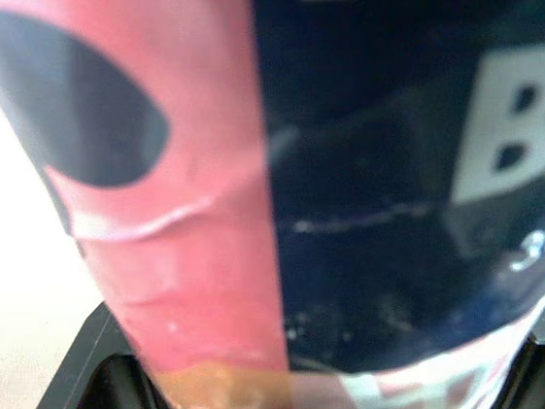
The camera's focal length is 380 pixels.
Pixel (482, 73) is less than 2 centimeters from camera, true? Reply YES or NO.
NO
What is the distance between the camera and the tube at (268, 156)? No need to be exact.
4 centimeters
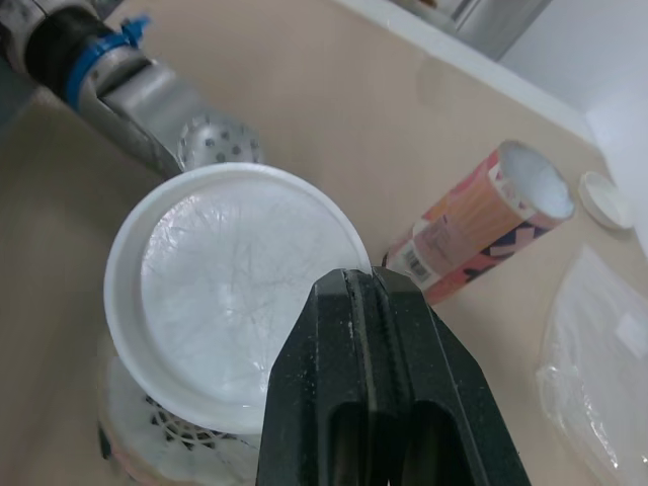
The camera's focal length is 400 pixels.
The lid at (229, 303) is less than 5 centimeters from camera, true? Reply YES or NO.
NO
What is the distance between the camera and pixel (580, 108)? No need to be exact.
84 centimeters
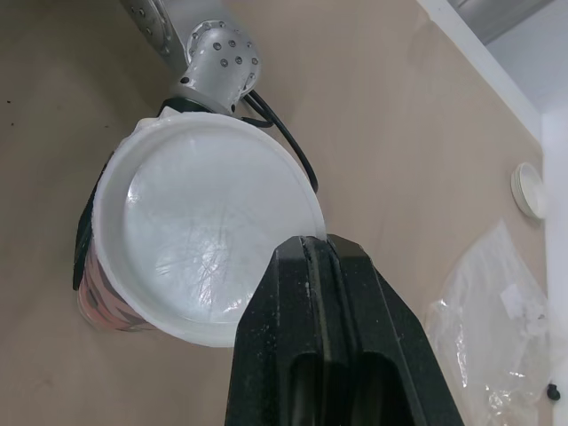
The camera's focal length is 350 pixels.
Pixel (390, 236) is less than 30 centimeters from camera, true? Reply YES or NO.
NO
What is the distance between the camera and the translucent white round plastic lid at (209, 223)? No need to be exact.
11 centimeters
